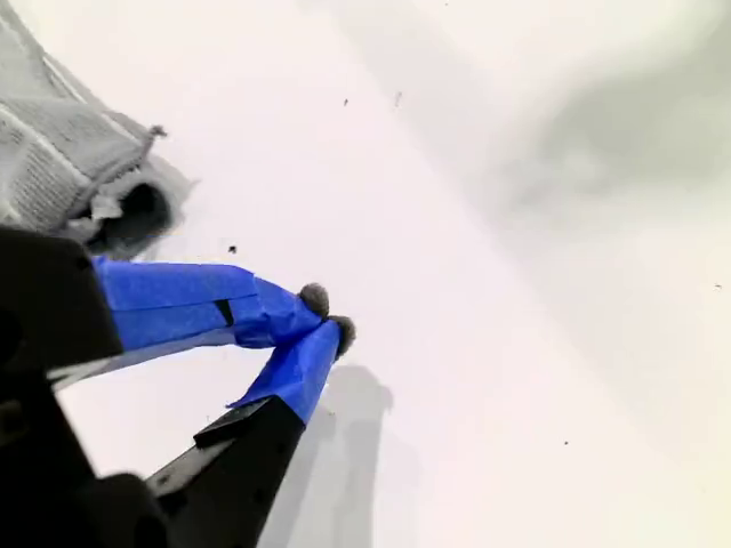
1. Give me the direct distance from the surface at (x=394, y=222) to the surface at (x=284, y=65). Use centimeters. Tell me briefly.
Measured point to point, the surface at (x=394, y=222) and the surface at (x=284, y=65) are 10.0 centimeters apart.
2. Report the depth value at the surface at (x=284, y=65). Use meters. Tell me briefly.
The distance between the lens and the surface at (x=284, y=65) is 0.233 meters.
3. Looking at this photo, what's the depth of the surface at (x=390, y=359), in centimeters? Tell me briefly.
The surface at (x=390, y=359) appears at a camera distance of 16.7 centimeters.
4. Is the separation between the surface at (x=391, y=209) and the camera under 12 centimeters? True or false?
False.
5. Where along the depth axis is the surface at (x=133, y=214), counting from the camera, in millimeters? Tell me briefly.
Seen from the camera, the surface at (x=133, y=214) lies at a depth of 227 millimeters.
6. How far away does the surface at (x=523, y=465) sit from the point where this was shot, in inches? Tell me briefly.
From the lens, the surface at (x=523, y=465) is about 5.7 inches away.
